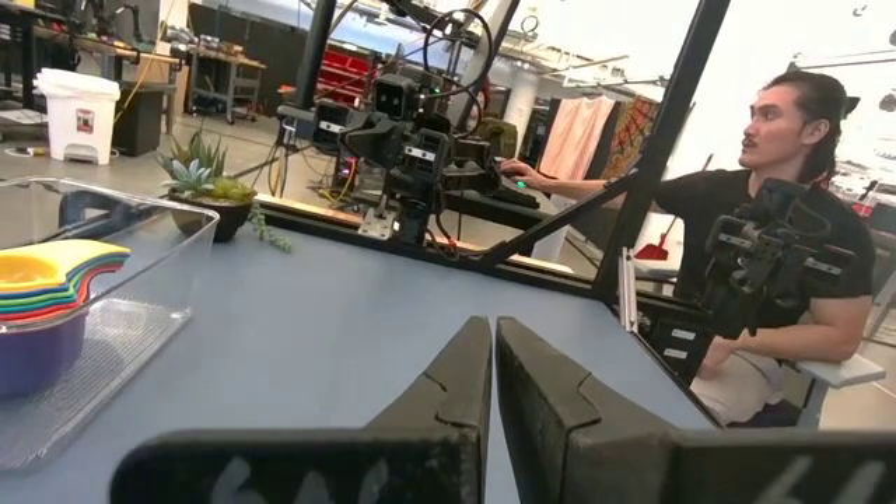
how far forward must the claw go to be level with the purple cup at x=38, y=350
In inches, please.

~4.3 inches

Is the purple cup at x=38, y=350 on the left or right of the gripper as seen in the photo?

Left

